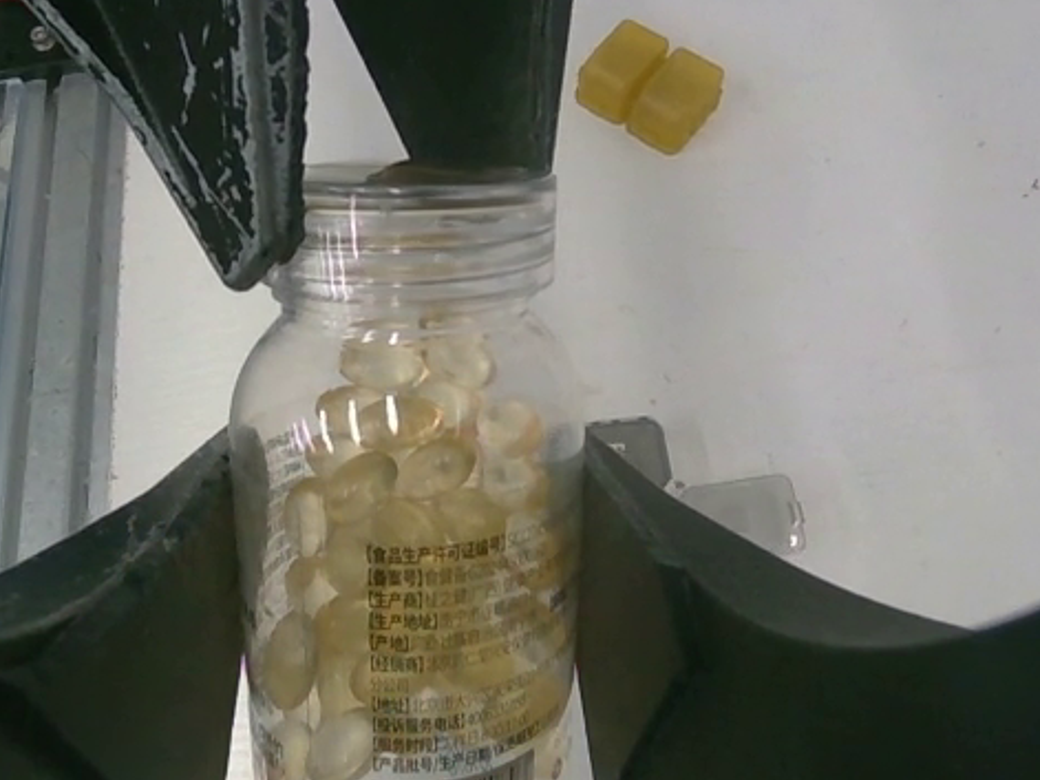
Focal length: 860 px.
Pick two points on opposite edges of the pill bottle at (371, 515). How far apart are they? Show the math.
Real span ≈ 4.7 cm
Edge pixels: (237, 515), (579, 515)
Span in the image = 579 − 237 = 342 px
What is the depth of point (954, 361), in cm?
34.1
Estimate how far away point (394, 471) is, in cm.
10.4
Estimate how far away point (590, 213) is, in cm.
38.7
